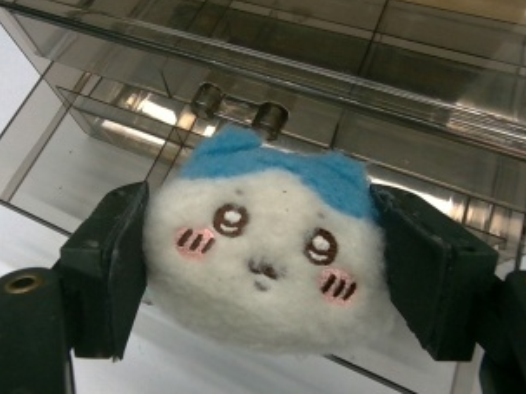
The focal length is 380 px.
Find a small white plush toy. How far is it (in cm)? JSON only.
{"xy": [266, 259], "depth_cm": 6.9}
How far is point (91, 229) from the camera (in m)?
0.071
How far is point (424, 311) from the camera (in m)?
0.069
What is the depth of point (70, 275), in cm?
6.5
